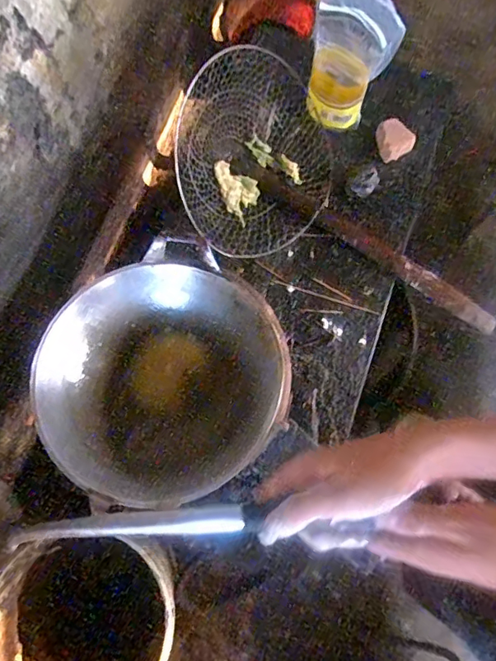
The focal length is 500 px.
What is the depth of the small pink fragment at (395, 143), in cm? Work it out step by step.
Edges: (394, 118), (394, 161)
Physical span ≈ 7.8 cm
Span in pixels = 161 − 118 = 43 px
Depth = focal length × physical span ÷ span in pixels = 500 × 7.8 ÷ 43 = 90.7 cm
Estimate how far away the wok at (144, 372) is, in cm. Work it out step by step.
Edges: (160, 236), (160, 508)
Physical span ≈ 33.6 cm
Span in pixels = 508 − 236 = 272 px
Depth = focal length × physical span ÷ span in pixels = 500 × 33.6 ÷ 272 = 61.8 cm
